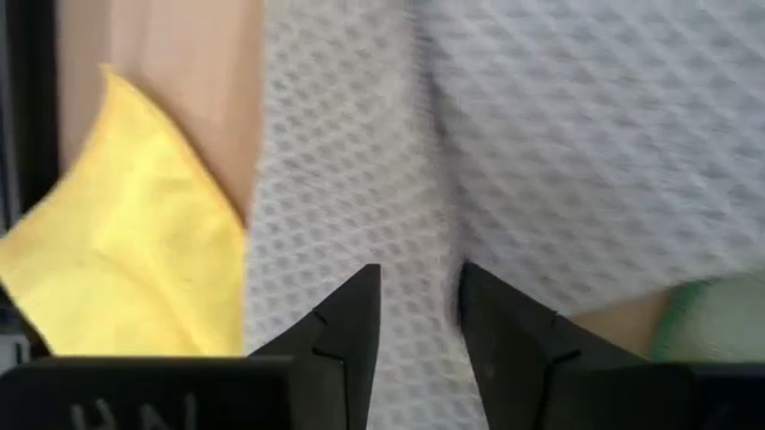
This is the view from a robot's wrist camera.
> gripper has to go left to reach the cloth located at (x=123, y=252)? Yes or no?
yes
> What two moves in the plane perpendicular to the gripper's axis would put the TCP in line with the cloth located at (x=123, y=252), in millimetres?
left: 137 millimetres; down: 23 millimetres
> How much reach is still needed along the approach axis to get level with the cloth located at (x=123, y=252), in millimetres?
approx. 72 millimetres
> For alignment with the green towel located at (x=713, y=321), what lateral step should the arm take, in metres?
right: 0.083 metres
